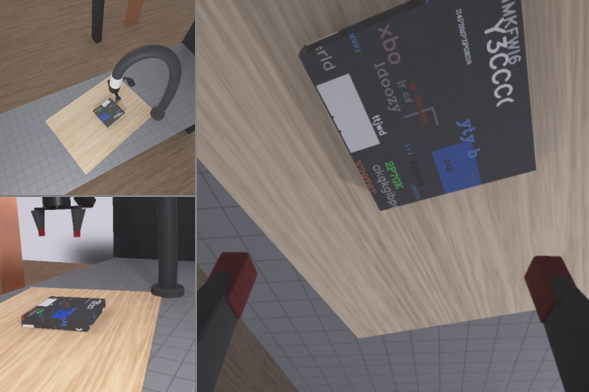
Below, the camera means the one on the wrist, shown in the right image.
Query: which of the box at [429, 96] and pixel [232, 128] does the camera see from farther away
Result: pixel [232, 128]
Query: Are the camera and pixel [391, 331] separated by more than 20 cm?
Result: yep
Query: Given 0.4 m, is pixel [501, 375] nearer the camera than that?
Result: nope
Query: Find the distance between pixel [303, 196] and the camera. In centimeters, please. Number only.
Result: 32
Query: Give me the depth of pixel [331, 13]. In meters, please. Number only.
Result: 0.21
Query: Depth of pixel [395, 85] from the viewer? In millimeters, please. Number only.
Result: 220
